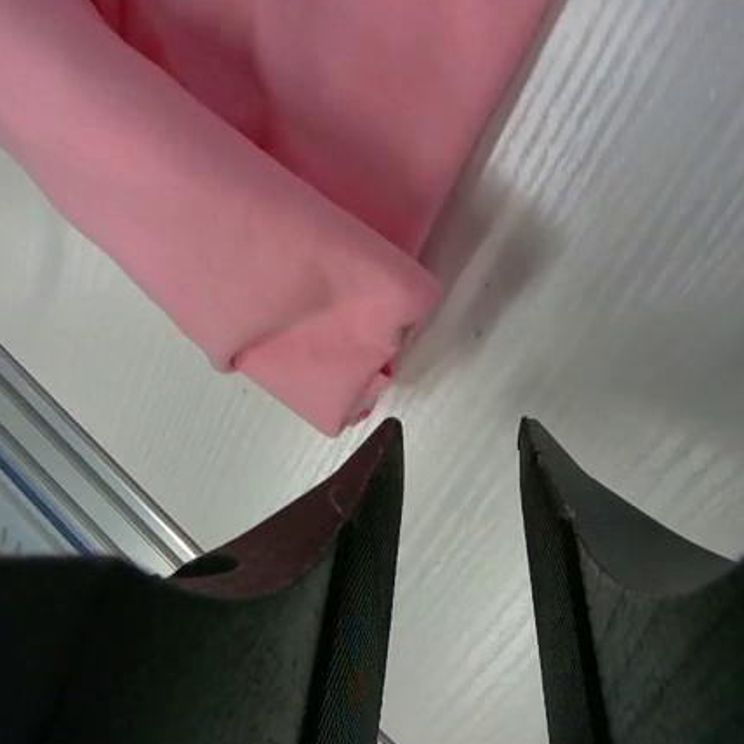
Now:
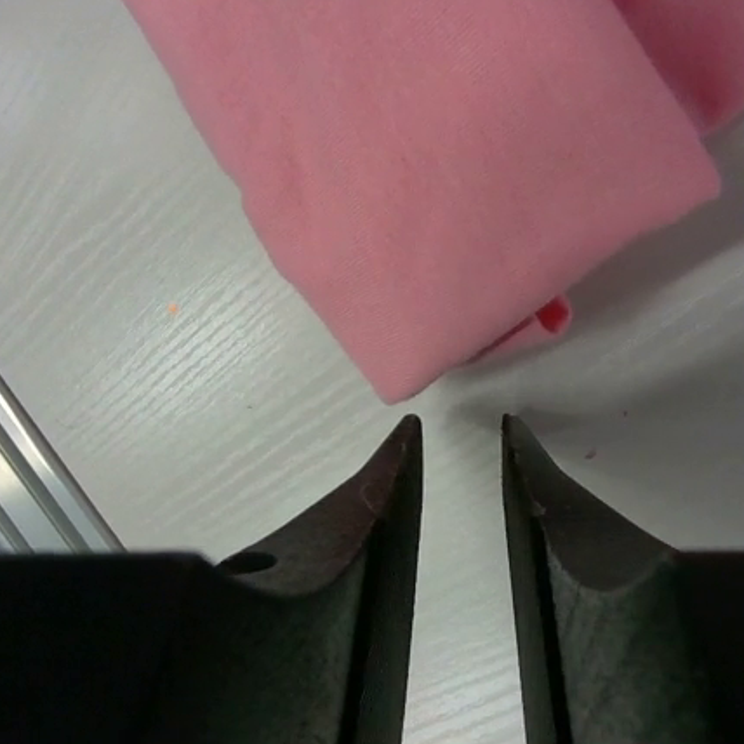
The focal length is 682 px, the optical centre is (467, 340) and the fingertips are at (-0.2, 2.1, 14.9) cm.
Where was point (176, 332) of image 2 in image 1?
[166, 367]
